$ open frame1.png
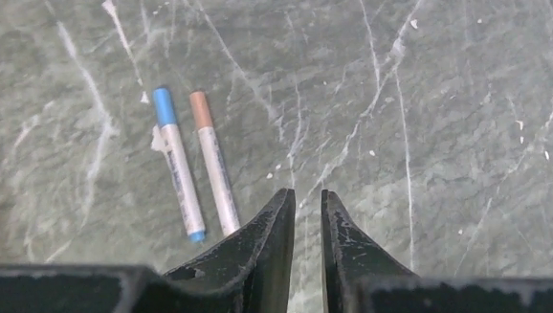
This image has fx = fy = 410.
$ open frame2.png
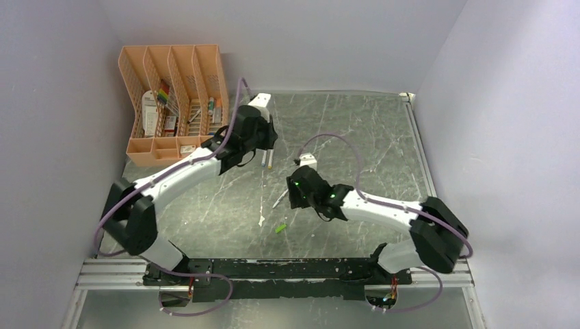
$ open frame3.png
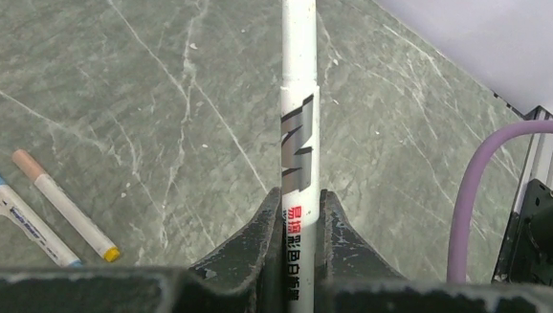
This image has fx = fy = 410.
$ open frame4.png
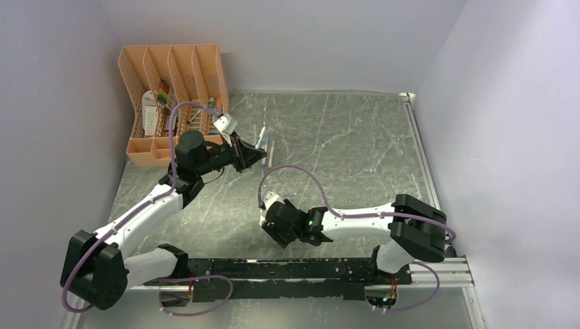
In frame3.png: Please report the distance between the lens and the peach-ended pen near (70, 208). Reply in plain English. The peach-ended pen near (70, 208) has a depth from the camera of 35.8 cm.
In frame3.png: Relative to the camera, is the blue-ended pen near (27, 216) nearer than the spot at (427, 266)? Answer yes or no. yes
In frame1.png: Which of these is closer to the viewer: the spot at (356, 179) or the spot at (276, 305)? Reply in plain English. For the spot at (356, 179) versus the spot at (276, 305), closer to the camera is the spot at (276, 305).
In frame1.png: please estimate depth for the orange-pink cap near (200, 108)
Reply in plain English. The distance from the camera to the orange-pink cap near (200, 108) comes out to 34.2 cm.
